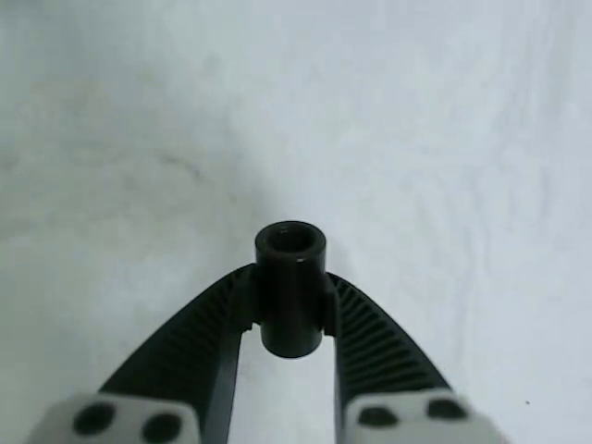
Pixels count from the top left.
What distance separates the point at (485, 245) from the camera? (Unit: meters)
Approximately 0.154 m
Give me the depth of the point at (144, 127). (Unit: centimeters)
Approximately 14.7 cm
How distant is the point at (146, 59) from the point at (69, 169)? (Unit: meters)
Approximately 0.048 m
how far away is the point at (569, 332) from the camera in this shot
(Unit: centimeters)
Approximately 16.1 cm
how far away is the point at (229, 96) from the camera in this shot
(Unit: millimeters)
Approximately 144 mm
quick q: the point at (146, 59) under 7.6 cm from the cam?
No
